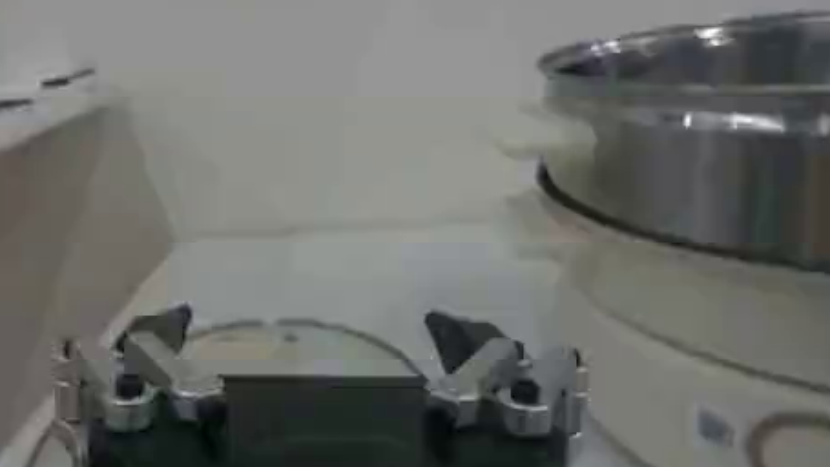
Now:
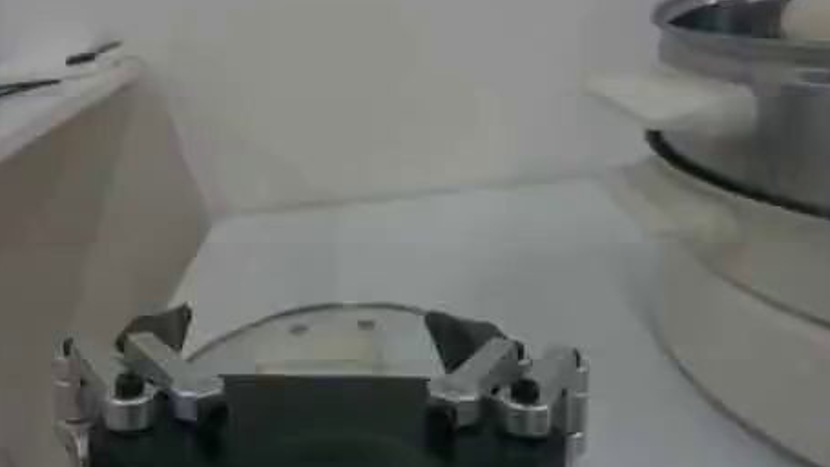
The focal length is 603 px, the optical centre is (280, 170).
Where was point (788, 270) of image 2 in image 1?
[629, 289]
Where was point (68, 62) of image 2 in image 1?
[44, 84]
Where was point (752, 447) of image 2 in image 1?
[613, 457]
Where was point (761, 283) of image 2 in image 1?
[613, 302]
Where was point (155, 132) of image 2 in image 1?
[126, 154]
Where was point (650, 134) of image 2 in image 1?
[541, 172]
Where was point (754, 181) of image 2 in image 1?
[601, 208]
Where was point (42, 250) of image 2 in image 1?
[15, 263]
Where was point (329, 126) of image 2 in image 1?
[288, 156]
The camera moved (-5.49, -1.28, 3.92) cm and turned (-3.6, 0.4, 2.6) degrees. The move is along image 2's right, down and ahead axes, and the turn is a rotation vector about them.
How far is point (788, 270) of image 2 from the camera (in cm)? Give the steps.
In image 1: (629, 289)
Lens distortion: small
Without the rotation = (629, 289) rotated by (3.6, -0.4, -2.6) degrees = (624, 234)
Parallax in x = 624 - 788 = -164 px
Pixels from centre = 624 - 280 = 344 px
Depth = (focal length * move right - pixels from centre * move ahead) / parallax = (603 * (-5.49) - 344 * 3.92) / (-164) = (-3310.47 - 1348.48) / (-164) = -4658.95 / (-164) = 28.4 cm
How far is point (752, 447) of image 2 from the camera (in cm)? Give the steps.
In image 1: (613, 457)
Lens distortion: small
Without the rotation = (613, 457) rotated by (3.6, -0.4, -2.6) degrees = (610, 396)
Parallax in x = 610 - 752 = -142 px
Pixels from centre = 610 - 280 = 330 px
Depth = (focal length * move right - pixels from centre * move ahead) / parallax = (603 * (-5.49) - 330 * 3.92) / (-142) = (-3310.47 - 1293.6) / (-142) = -4604.07 / (-142) = 32.4 cm
